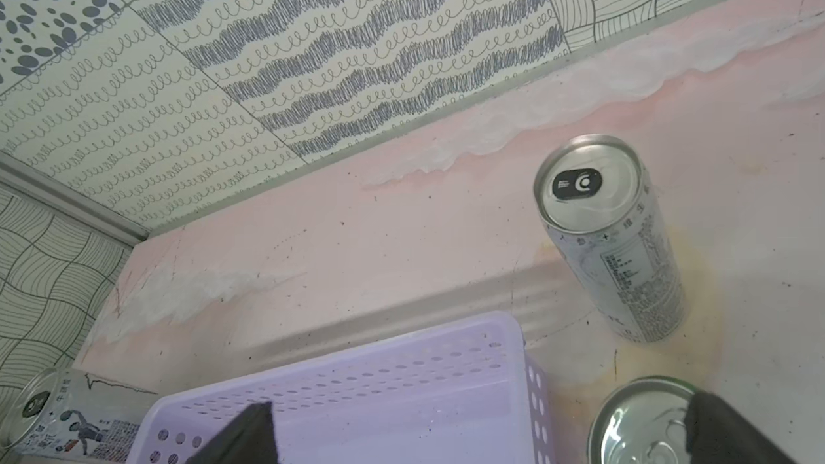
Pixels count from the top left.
Quick one: lateral offset from the jaws to the silver-white can @ <595, 192>? (in cm) No need to be exact. -> Right 5 cm
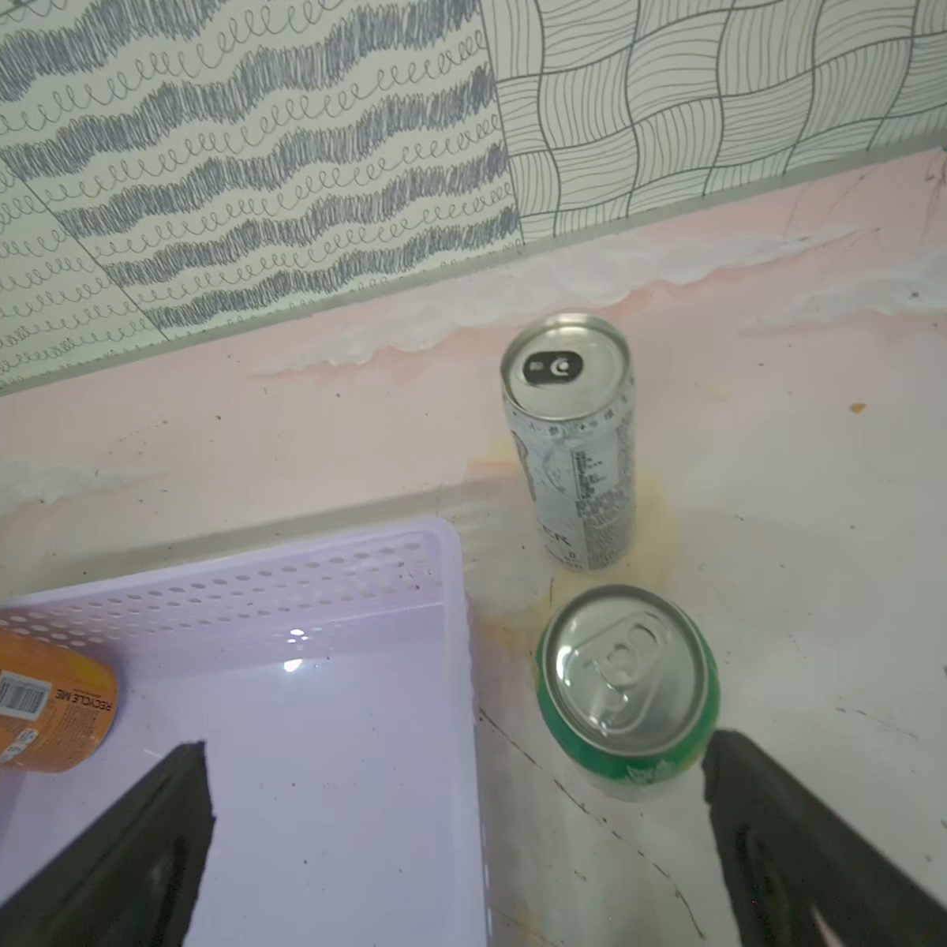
Quick one: lateral offset from the jaws to the bright green can @ <626, 659>? (in cm) No need to be exact. -> Right 6 cm
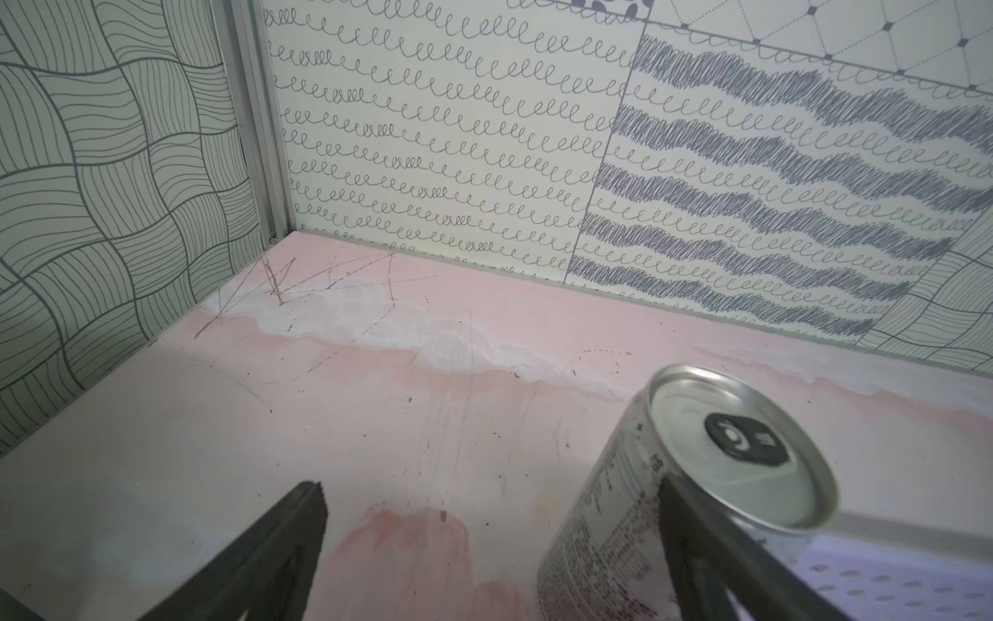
Quick one: lateral offset from the jaws to the silver-white can @ <701, 425>? (in cm) No need to be exact. -> Right 7 cm
